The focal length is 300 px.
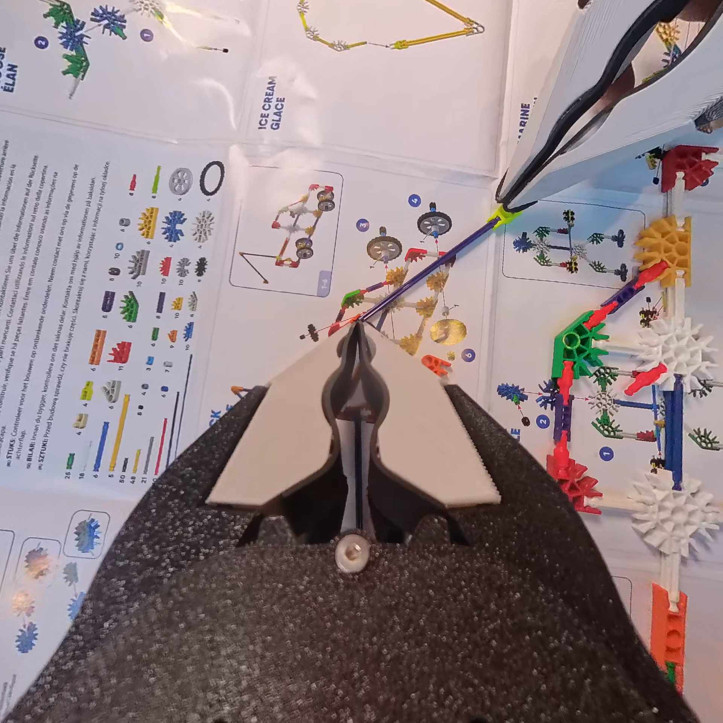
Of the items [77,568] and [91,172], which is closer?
[77,568]

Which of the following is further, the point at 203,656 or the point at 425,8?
the point at 425,8

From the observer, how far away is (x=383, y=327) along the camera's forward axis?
0.16 meters

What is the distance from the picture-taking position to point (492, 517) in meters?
0.06

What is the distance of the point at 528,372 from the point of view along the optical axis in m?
0.15

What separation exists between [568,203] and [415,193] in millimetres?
82

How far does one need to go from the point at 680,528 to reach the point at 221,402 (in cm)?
22.6

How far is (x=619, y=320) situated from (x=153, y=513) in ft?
0.68

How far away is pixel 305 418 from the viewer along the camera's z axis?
0.09m

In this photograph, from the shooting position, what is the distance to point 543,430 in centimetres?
15.2

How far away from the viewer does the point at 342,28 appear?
171 mm

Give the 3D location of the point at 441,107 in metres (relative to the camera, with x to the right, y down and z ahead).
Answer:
(0.044, -0.140, 0.168)

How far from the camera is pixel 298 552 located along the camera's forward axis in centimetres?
5.2

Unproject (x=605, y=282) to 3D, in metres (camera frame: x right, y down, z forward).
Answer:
(0.128, -0.041, 0.159)

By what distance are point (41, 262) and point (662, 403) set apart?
32.6 centimetres

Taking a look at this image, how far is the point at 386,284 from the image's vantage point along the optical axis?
160 mm

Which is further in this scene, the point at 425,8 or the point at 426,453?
the point at 425,8

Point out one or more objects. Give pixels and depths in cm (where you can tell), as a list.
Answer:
- thin dark blue rod (426, 270): 15.8 cm
- orange connector (354, 319)
- yellow-green connector (506, 216): 16.1 cm
- green connector (579, 346): 15.0 cm
- instruction sheet (391, 117): 16.7 cm
